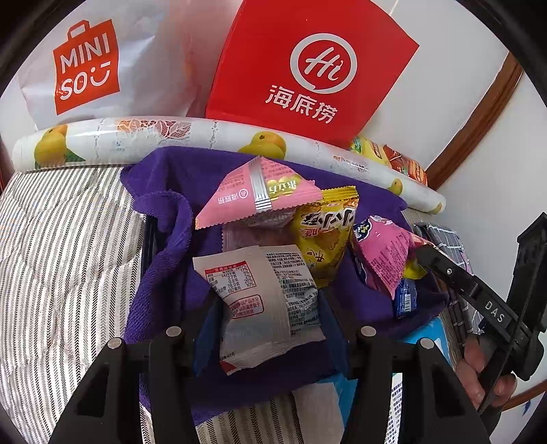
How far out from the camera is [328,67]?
0.180 metres

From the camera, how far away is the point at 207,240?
168mm

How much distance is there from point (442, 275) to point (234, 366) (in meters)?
0.176

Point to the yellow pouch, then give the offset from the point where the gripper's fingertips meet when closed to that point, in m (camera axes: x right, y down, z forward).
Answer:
[324,235], offset (0.038, -0.036, 0.012)

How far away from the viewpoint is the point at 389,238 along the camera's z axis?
0.178m

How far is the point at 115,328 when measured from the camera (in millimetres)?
107

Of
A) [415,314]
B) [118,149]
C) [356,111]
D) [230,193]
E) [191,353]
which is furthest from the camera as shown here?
[356,111]

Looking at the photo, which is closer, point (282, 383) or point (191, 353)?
point (191, 353)

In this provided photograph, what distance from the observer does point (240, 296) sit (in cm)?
10.1

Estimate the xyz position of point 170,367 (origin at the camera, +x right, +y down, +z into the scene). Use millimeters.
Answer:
(-32, 42, 53)

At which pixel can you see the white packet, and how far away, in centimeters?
[259,300], 10.1 centimeters

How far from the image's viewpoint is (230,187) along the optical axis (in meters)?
0.133

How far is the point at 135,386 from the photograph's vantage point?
0.171 ft

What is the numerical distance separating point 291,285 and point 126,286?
120mm

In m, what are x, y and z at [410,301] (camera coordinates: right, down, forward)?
(0.168, 0.077, 0.204)

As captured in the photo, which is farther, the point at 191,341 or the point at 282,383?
the point at 282,383

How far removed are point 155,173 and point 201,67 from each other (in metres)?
0.173

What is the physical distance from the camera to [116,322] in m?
0.110

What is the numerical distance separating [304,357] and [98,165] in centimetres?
28.0
